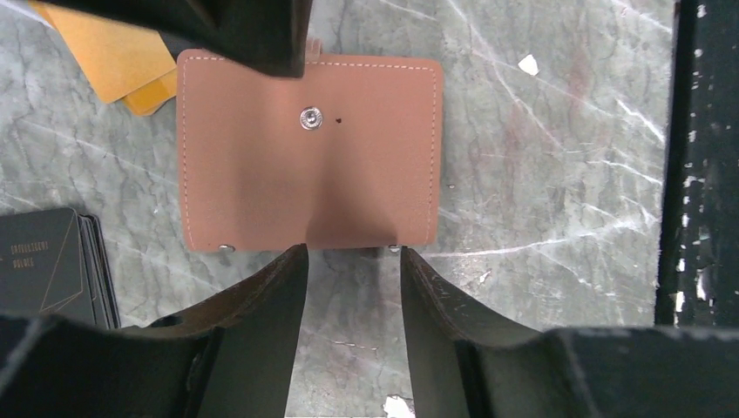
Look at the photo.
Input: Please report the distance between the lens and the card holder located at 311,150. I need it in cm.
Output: 15.1
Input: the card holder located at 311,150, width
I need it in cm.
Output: 10.5
